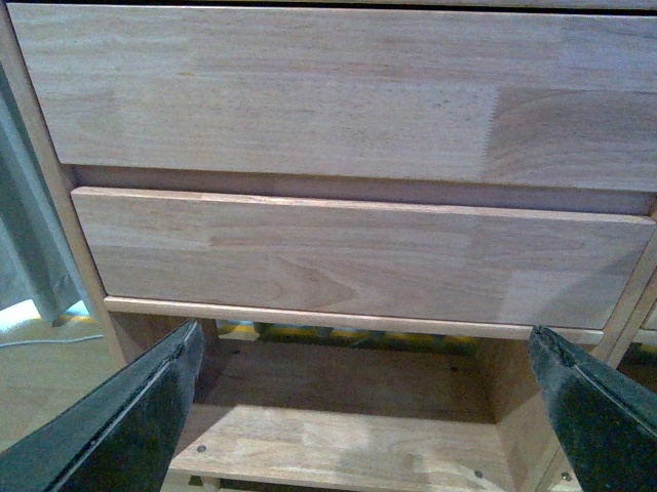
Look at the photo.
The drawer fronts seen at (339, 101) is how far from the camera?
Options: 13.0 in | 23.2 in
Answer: 13.0 in
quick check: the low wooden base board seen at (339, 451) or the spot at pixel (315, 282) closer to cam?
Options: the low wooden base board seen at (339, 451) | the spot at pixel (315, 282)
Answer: the spot at pixel (315, 282)
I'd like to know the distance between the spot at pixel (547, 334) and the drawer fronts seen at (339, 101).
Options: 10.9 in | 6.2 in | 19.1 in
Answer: 10.9 in
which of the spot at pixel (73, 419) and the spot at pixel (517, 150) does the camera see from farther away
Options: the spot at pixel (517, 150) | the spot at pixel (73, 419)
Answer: the spot at pixel (517, 150)
